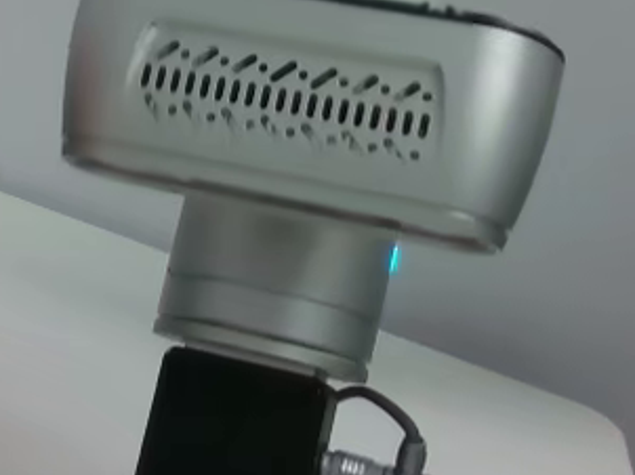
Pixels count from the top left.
Which is the more faraway one, the surface at (165,215) or the surface at (74,343)?
(a) the surface at (165,215)
(b) the surface at (74,343)
Answer: a
Say which is nearer to the lens: the surface at (545,368) or the surface at (91,345).
(a) the surface at (91,345)
(b) the surface at (545,368)
Answer: a
depth from camera for the surface at (577,11)
(a) 0.403 m
(b) 0.576 m
(c) 0.821 m
Answer: c
What depth would a depth sensor at the camera report for the surface at (118,259)?
(a) 0.458 m
(b) 2.581 m
(c) 1.451 m
(d) 0.815 m
Answer: d
Along the viewing direction, how far away is the surface at (537,452)?
(a) 0.432 m
(b) 0.746 m
(c) 0.250 m
(d) 0.145 m
Answer: b
Estimate the real-world distance between the surface at (118,259) and the surface at (577,11).
(a) 2.124 m
(b) 0.613 m
(c) 1.141 m
(d) 0.329 m
Answer: d
